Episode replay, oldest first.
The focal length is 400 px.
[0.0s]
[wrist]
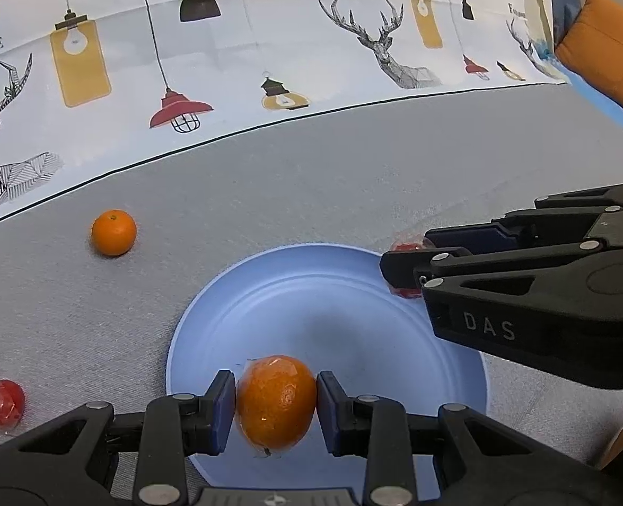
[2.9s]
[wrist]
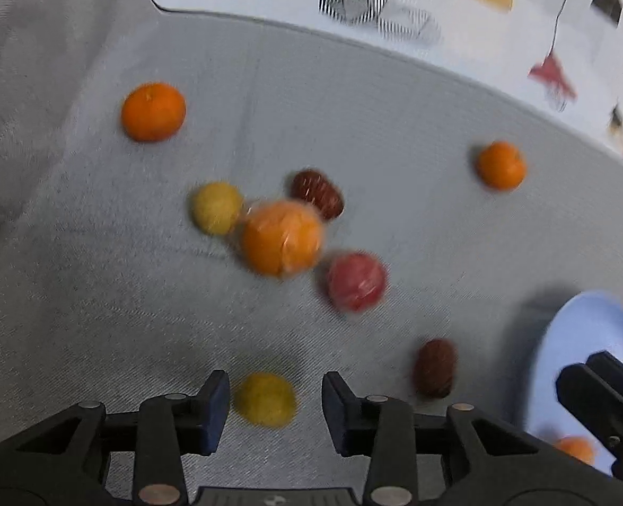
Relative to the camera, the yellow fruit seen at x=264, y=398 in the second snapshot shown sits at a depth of 16.6 cm.
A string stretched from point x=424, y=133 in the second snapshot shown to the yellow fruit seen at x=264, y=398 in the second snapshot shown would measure 22.2 cm.
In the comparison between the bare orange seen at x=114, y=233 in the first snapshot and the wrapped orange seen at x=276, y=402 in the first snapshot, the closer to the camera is the wrapped orange.
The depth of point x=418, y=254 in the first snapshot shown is 17.5 cm.
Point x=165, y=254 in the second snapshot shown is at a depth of 19.7 cm.
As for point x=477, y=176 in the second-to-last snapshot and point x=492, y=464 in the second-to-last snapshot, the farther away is point x=477, y=176 in the second-to-last snapshot.
